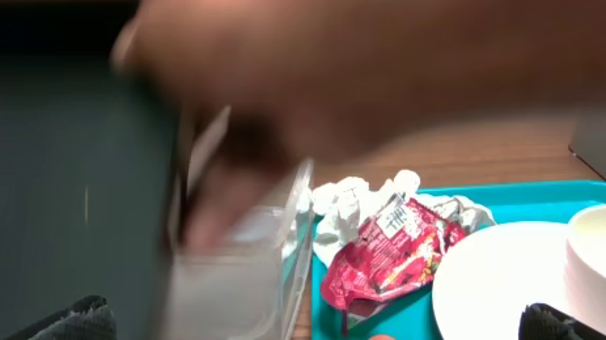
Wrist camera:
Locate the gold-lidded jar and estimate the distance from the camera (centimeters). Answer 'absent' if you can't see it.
absent
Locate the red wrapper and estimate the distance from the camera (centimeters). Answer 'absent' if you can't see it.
(389, 254), 32.0 cm
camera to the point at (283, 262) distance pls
23.6 cm
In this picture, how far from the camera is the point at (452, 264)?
30.7 cm
